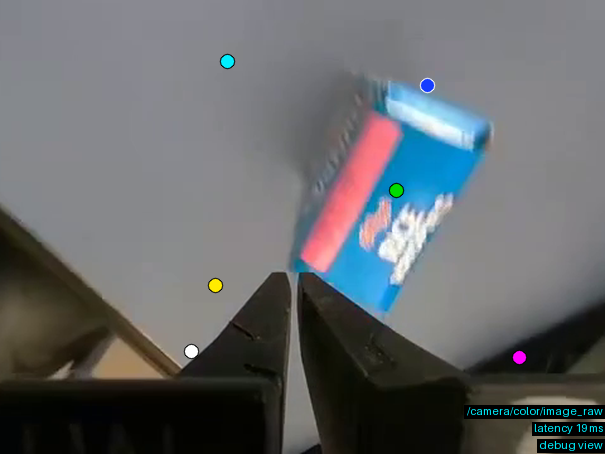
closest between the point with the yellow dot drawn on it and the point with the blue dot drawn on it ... The point with the blue dot drawn on it.
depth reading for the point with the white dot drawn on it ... 33.3 cm.
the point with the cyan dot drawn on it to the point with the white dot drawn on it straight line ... 22.5 cm.
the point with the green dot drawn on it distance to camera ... 12.5 cm.
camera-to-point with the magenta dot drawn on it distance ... 29.7 cm.
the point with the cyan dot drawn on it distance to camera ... 23.8 cm.
